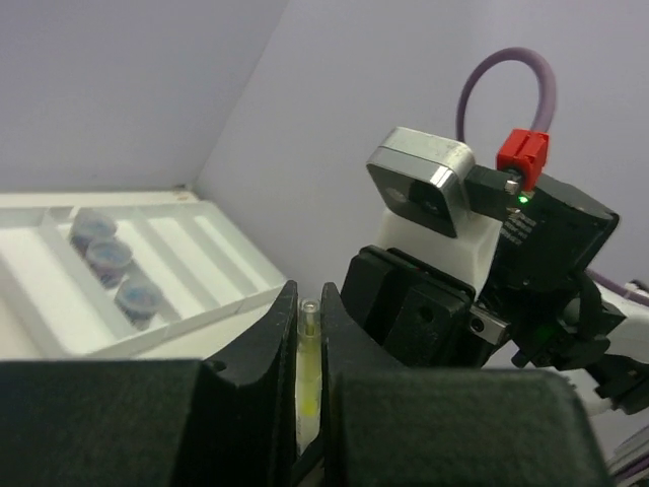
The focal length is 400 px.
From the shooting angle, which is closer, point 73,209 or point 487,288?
point 487,288

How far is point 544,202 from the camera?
0.203 m

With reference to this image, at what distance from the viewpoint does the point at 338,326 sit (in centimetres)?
9.5

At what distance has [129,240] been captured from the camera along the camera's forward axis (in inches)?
27.04

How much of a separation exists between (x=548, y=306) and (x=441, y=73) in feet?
1.903

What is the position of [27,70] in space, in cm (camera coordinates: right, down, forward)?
(-43.1, -25.0, 55.6)

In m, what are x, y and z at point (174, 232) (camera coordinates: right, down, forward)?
(-0.310, -0.027, 0.784)

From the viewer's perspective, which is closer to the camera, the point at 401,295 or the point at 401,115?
the point at 401,295

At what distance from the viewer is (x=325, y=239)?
0.868 metres

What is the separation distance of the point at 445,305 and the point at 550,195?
0.312ft

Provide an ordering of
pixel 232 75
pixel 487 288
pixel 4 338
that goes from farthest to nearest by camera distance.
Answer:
pixel 232 75 → pixel 4 338 → pixel 487 288

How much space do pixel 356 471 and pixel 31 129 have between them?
0.777 metres

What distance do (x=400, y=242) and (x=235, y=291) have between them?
606 mm

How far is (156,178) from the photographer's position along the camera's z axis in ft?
2.943

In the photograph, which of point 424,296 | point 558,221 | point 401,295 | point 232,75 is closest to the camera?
point 424,296

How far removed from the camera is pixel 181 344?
58.3cm

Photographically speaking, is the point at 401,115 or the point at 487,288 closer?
the point at 487,288

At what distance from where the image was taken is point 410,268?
0.582 ft

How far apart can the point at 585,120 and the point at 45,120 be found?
33.81 inches

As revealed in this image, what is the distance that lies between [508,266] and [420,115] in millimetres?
585

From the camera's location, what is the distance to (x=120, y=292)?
0.524m

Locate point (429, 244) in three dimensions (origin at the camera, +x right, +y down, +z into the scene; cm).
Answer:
(4.5, -0.1, 18.0)

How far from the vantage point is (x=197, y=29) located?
28.22 inches
